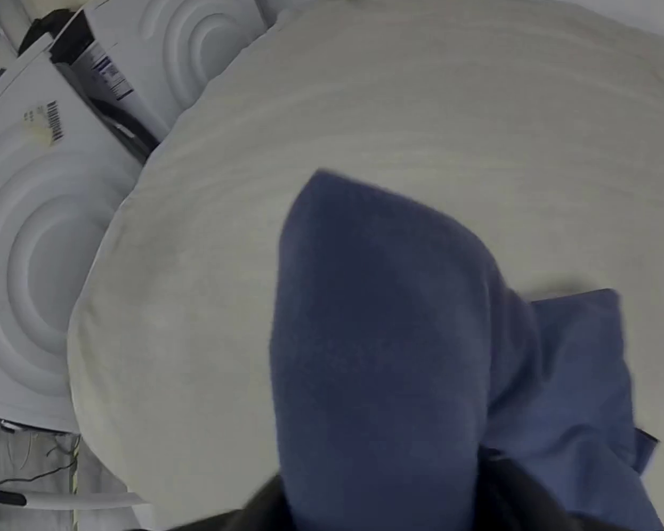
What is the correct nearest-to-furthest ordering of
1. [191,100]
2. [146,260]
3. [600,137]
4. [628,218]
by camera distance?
[628,218] < [600,137] < [146,260] < [191,100]

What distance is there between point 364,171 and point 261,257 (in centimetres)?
11.8

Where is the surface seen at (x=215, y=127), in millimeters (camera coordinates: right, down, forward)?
(-176, -201, 404)

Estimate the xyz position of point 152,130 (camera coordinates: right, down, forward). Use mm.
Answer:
(-435, -324, 613)

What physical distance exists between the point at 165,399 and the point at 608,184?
0.443 meters

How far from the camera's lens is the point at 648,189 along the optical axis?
17.1cm

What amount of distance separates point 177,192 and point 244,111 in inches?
5.76

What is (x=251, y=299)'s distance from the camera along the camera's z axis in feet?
0.803

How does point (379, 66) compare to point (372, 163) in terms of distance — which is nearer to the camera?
point (372, 163)

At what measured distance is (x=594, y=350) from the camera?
0.436 ft

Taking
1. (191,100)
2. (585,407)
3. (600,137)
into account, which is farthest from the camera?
(191,100)

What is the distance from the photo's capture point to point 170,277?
0.960 feet

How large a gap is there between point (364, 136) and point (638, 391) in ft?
1.063

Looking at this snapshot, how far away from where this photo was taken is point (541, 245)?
0.186 metres

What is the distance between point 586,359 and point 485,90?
0.300m

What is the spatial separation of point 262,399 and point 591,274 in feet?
0.847

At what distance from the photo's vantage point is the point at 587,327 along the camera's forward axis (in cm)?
13.9

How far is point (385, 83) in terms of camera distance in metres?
0.331

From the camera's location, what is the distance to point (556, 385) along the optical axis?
129mm

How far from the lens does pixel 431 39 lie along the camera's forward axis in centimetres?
37.3

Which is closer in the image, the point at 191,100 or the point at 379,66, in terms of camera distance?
the point at 379,66

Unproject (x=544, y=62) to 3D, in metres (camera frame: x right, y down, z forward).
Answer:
(0.269, -0.299, 0.290)
